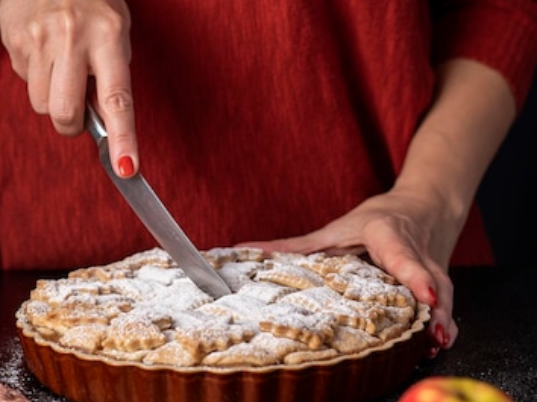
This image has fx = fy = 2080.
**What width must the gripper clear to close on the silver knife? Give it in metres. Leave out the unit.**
0.02

